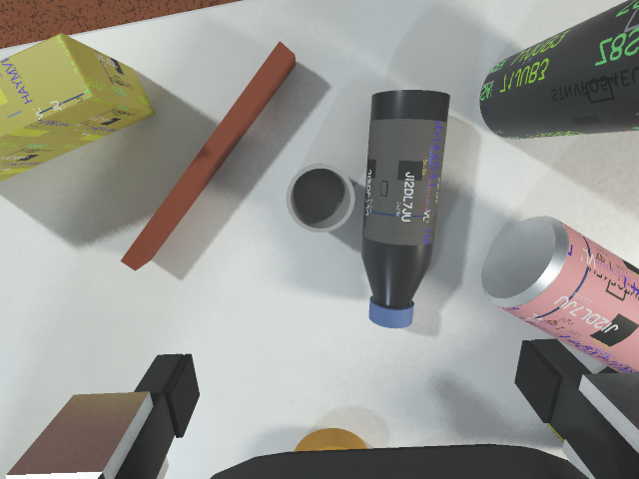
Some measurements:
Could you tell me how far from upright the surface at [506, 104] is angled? 0 degrees
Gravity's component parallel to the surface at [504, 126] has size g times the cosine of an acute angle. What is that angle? 0 degrees
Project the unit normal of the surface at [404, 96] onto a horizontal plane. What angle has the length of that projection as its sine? 23 degrees
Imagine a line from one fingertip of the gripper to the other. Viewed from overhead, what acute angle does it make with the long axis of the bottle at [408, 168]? 86 degrees
